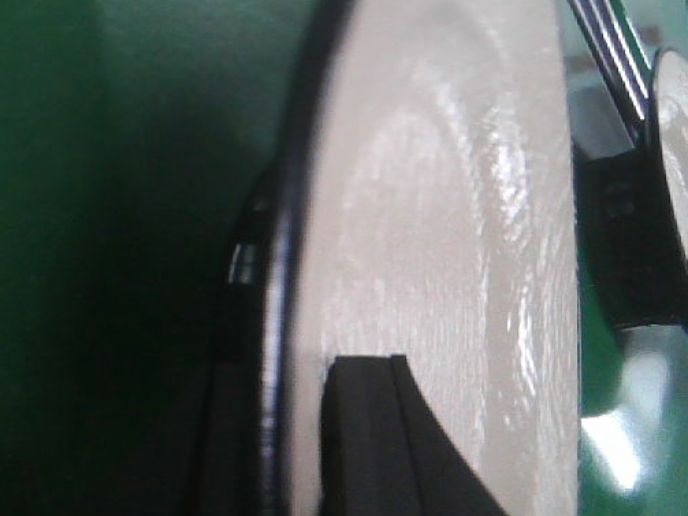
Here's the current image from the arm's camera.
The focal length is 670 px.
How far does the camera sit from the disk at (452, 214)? about 20.4 cm
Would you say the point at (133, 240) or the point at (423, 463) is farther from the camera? the point at (133, 240)
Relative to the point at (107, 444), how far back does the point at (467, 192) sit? about 6.6 cm
